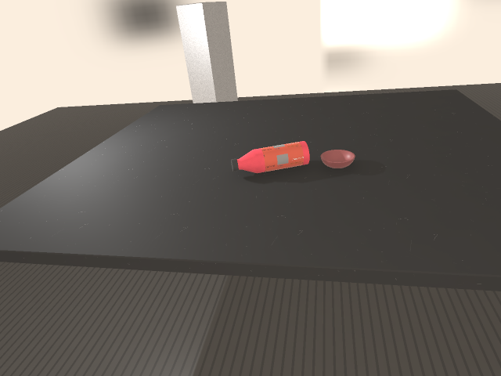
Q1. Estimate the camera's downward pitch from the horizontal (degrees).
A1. 28

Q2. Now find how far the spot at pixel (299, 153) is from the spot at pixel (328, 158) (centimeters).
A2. 9

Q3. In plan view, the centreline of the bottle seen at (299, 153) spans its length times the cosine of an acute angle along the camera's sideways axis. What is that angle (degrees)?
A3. 12

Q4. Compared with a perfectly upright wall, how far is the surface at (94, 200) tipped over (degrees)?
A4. 90

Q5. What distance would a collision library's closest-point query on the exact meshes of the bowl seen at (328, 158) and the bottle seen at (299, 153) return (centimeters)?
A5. 3

